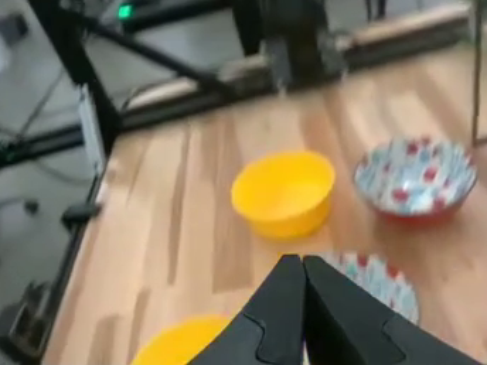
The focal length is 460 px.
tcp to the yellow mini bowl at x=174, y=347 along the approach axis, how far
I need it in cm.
23.2 centimetres.
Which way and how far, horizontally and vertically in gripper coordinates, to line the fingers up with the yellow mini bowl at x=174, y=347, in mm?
Left by 83 millimetres, down by 212 millimetres.
